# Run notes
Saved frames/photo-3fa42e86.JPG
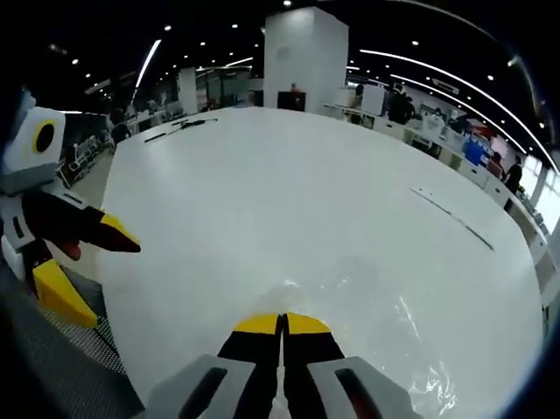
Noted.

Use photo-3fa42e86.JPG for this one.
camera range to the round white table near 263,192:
30.5 cm
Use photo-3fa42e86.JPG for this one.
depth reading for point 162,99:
346.8 cm
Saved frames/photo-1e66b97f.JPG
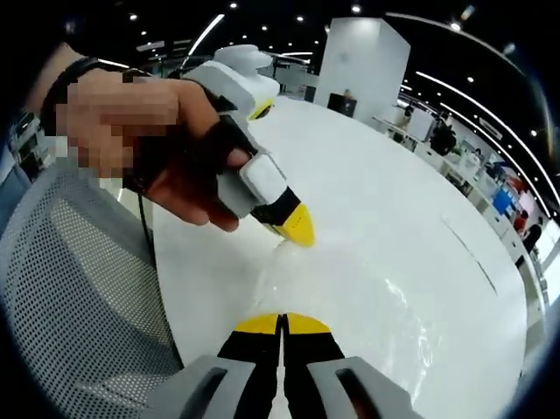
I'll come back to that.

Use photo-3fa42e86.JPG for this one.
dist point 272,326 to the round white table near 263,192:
24.5 cm
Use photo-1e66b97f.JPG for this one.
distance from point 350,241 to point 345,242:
0.8 cm
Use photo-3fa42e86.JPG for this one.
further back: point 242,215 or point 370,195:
Point 370,195
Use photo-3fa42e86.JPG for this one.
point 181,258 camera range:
19.5 cm
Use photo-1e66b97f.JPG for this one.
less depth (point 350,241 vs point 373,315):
Point 373,315
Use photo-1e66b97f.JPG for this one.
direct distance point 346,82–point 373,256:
262.6 cm
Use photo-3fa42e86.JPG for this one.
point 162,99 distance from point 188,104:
85.3 cm
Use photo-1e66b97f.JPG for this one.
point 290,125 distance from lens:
62.1 cm
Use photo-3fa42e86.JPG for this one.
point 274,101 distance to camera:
222.8 cm
